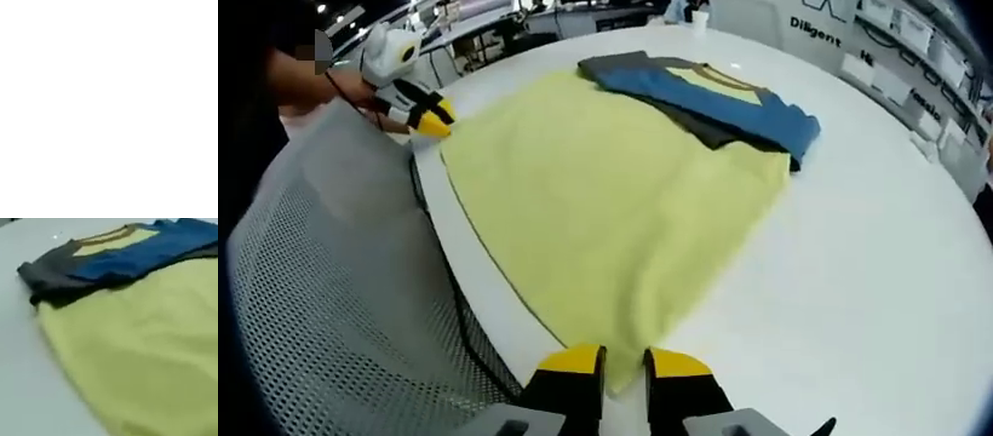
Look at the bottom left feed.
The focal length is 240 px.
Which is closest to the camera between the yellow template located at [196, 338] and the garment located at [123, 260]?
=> The yellow template
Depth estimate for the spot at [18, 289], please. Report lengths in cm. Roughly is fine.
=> 32 centimetres
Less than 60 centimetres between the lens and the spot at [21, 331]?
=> Yes
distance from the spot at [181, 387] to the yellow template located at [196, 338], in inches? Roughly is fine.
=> 2 inches
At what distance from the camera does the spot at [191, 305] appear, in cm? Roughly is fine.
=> 22 centimetres
